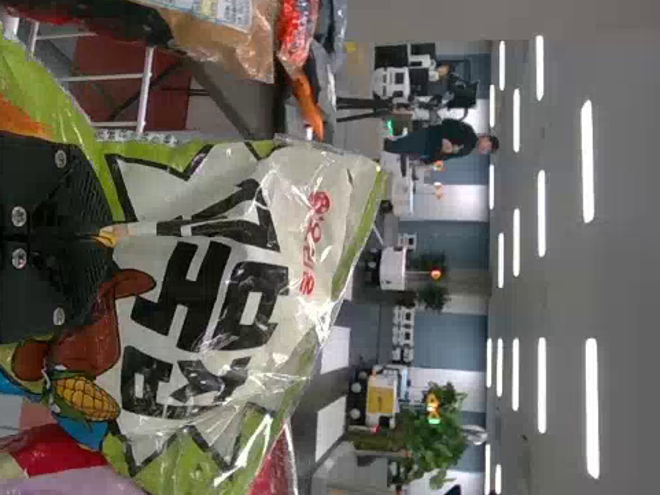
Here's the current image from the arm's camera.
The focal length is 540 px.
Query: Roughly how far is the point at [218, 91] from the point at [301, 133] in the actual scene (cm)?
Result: 47 centimetres
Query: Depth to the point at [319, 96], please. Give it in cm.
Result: 149 centimetres
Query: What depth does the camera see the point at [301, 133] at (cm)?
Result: 155 centimetres
